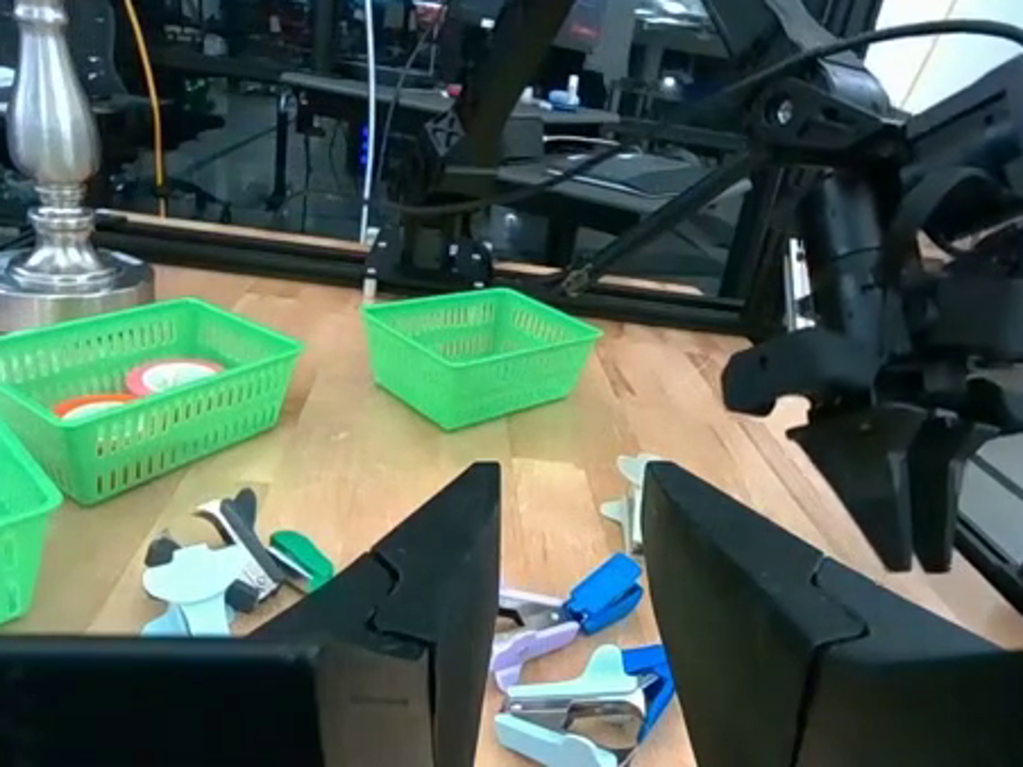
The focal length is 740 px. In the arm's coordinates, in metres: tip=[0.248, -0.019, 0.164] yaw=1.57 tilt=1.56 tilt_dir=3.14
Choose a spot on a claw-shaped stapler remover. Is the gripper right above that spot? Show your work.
Claw-shaped stapler remover: pixel (547, 706)
Going straight down, the gripper lands: below the image
Error right in the image ≈ 0.037 m
Error up in the image ≈ 0.128 m
Image right, in the arm's axes = (cos(yaw), sin(yaw)) = (cos(1.57), sin(1.57)) = (0.001, 1.000)
Image up, in the arm's axes = (-sin(yaw), cos(yaw)) = (-1.000, 0.001)
Move = error right × image right + error up × image up = 0.037 × (0.001, 1.000) + 0.128 × (-1.000, 0.001) = (-0.128, 0.037) m
Goal = tip + move = (0.248, -0.019) + (-0.128, 0.037) = (0.120, 0.018) m
Length of the move = √((-0.128)² + 0.037²) = 0.133 m
Lined up (within 0.02 m)? 0.133 ≥ 0.02, so no
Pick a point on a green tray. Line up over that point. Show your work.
Green tray: pixel (103, 452)
Going straight down, the gripper lands: below the image
Error right in the image ≈ -0.188 m
Error up in the image ≈ 0.232 m
Image right, in the arm's axes = (cos(yaw), sin(yaw)) = (cos(1.57), sin(1.57)) = (0.001, 1.000)
Image up, in the arm's axes = (-sin(yaw), cos(yaw)) = (-1.000, 0.001)
Move = error right × image right + error up × image up = -0.188 × (0.001, 1.000) + 0.232 × (-1.000, 0.001) = (-0.232, -0.188) m
Goal = tip + move = (0.248, -0.019) + (-0.232, -0.188) = (0.016, -0.207) m
Length of the move = √((-0.232)² + (-0.188)²) = 0.299 m
Lined up already (within 0.02 m)? 0.299 ≥ 0.02, so no
